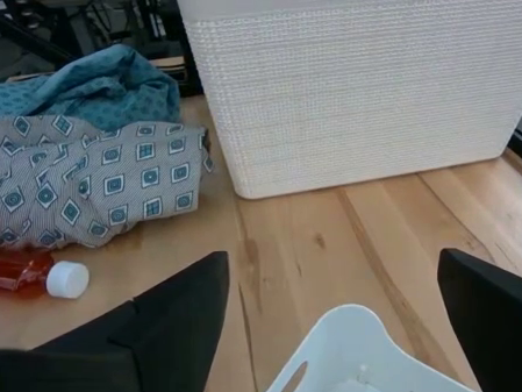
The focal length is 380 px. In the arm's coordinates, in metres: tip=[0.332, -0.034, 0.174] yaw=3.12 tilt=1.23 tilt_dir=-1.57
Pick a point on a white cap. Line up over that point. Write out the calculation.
White cap: at (68, 279)
Where the gripper would land: below the picture
Error right in the picture ≈ -0.224 m
Error up in the picture ≈ 0.133 m
Picture right, in the arm's axes = (cos(yaw), sin(yaw)) = (cos(3.12), sin(3.12)) = (-1.000, 0.022)
Picture up, in the arm's axes = (-sin(yaw), cos(yaw)) = (-0.022, -1.000)
Move = error right × picture right + error up × picture up = -0.224 × (-1.000, 0.022) + 0.133 × (-0.022, -1.000) = (0.221, -0.138) m
Goal = tip + move = (0.332, -0.034) + (0.221, -0.138) = (0.553, -0.172) m
Distance to move = √(0.221² + (-0.138)²) = 0.261 m
Lined up to begin with (within 0.02 m)? 0.261 ≥ 0.02, so no
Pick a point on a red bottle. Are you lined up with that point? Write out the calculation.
Red bottle: at (21, 273)
Where the gripper would land: below the picture
Error right in the picture ≈ -0.269 m
Error up in the picture ≈ 0.140 m
Picture right, in the arm's axes = (cos(yaw), sin(yaw)) = (cos(3.12), sin(3.12)) = (-1.000, 0.022)
Picture up, in the arm's axes = (-sin(yaw), cos(yaw)) = (-0.022, -1.000)
Move = error right × picture right + error up × picture up = -0.269 × (-1.000, 0.022) + 0.140 × (-0.022, -1.000) = (0.266, -0.146) m
Goal = tip + move = (0.332, -0.034) + (0.266, -0.146) = (0.598, -0.180) m
Distance to move = √(0.266² + (-0.146)²) = 0.303 m
Lined up (within 0.02 m)? 0.303 ≥ 0.02, so no
